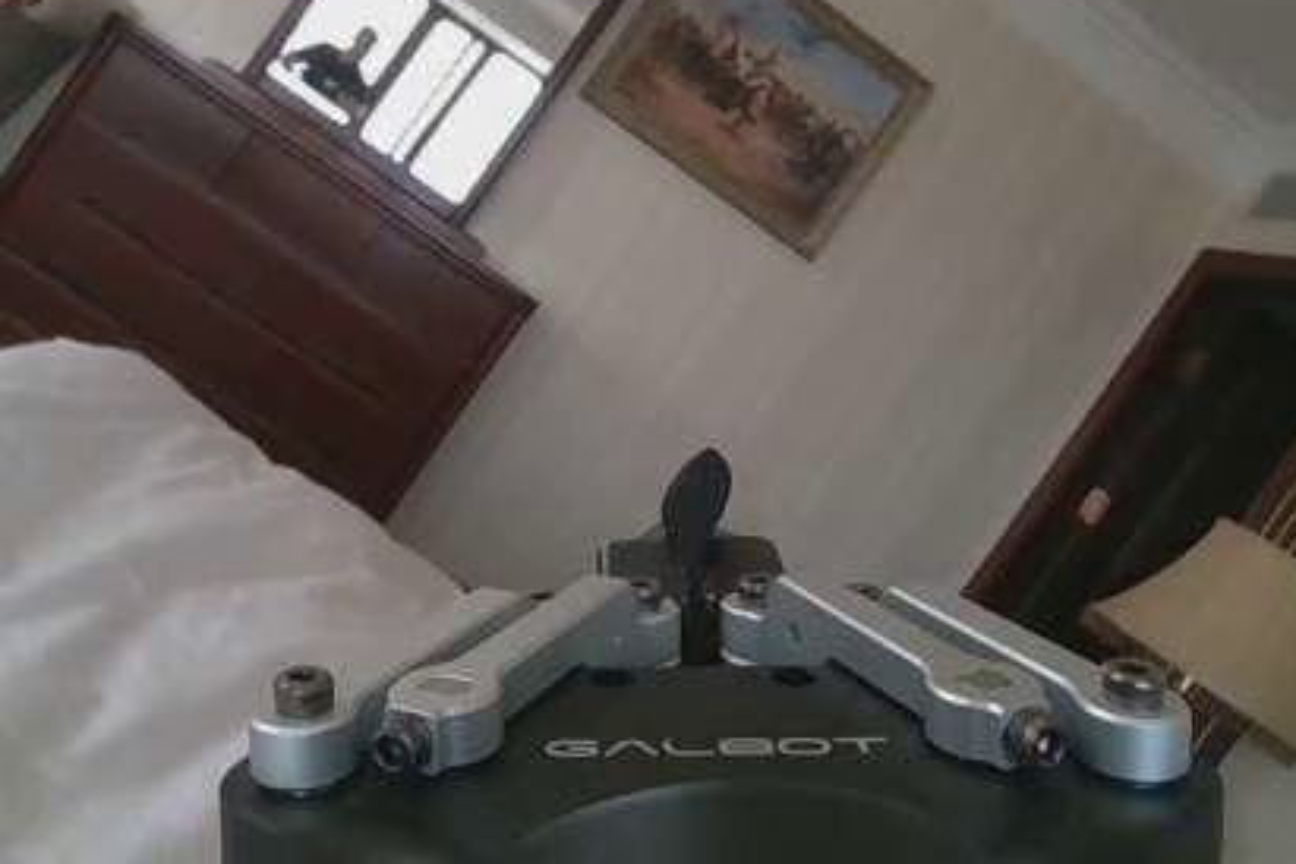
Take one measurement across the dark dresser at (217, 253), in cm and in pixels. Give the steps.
Physical span ≈ 112.1 cm
Opposite edges: (35, 132), (455, 412)
Apparent span = √((455 - 35)² + (412 - 132)²) = 505 px
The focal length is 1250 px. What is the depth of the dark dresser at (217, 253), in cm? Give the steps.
Distance = focal length × physical span / apparent span = 1250 × 112.1 / 505 = 277.5 cm
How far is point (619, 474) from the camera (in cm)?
346.2
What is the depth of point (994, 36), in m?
3.510
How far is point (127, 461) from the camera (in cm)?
110.4
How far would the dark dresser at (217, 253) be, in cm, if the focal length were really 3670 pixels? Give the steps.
Distance = focal length × physical span / apparent span = 3670 × 112.1 / 505 = 814.7 cm
